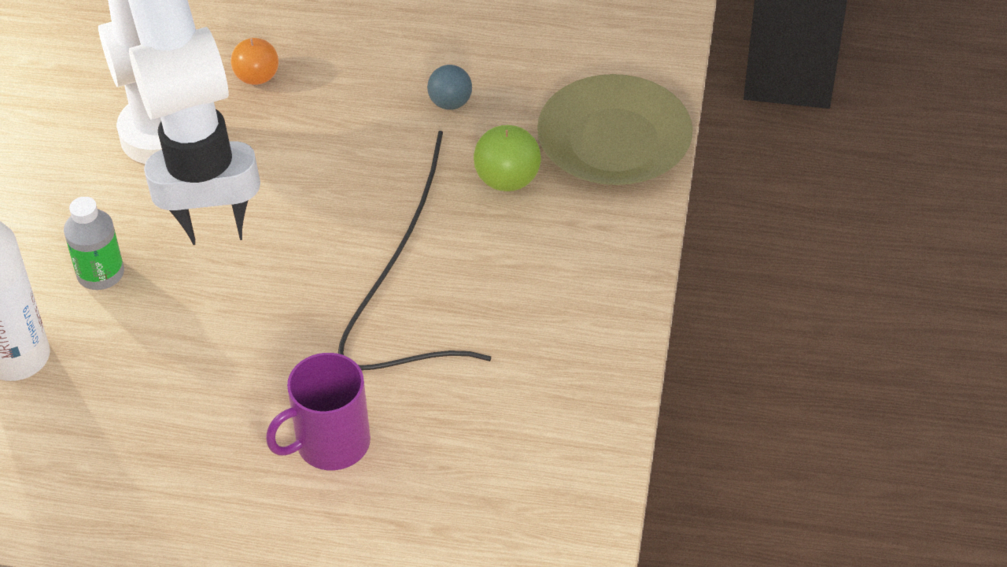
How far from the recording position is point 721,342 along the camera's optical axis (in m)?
3.015

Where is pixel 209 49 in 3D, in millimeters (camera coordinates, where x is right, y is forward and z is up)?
(-297, 1961, 236)

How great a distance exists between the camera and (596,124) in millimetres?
2436

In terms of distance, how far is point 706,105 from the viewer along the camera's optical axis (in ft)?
10.991

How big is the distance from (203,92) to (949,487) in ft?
4.530

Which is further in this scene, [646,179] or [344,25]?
[344,25]

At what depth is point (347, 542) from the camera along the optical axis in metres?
2.048

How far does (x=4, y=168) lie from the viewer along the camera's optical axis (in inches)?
94.75

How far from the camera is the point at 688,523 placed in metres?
2.802

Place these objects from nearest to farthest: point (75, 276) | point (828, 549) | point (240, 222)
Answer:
point (240, 222) → point (75, 276) → point (828, 549)

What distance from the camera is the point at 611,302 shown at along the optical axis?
2.254 m

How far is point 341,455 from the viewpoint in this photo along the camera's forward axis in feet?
6.856

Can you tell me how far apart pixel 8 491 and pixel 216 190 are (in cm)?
39.7

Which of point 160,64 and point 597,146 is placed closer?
point 160,64

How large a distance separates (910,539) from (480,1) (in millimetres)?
981

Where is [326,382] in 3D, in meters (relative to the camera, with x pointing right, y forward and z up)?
(-0.193, 2.115, -0.108)

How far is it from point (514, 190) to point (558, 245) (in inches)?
3.66
